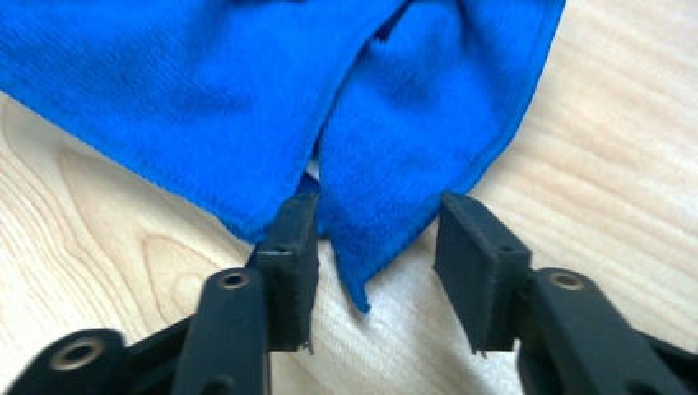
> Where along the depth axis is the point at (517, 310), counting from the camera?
6.4 centimetres
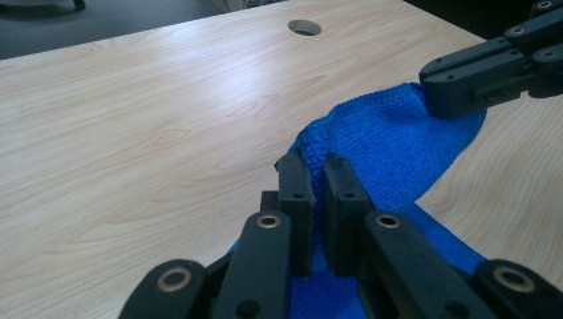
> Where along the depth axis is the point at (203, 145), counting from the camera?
24.6 centimetres
